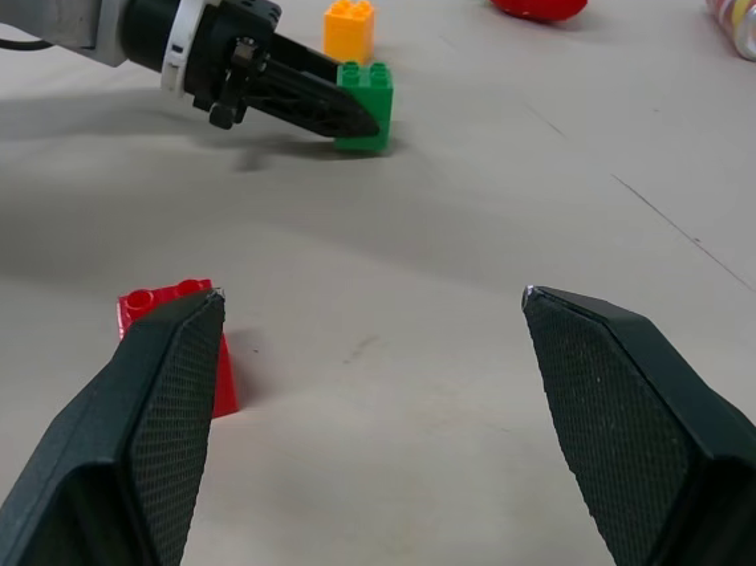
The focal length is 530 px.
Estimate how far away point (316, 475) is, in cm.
16.0
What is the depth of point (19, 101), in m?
0.339
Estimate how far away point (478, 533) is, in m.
0.147
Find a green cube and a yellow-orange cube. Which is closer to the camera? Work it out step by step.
Green cube: at (368, 82), depth ~ 28.8 cm
Yellow-orange cube: at (350, 21), depth ~ 36.6 cm
Comparison: 28.8 < 36.6
Closer to the camera: green cube
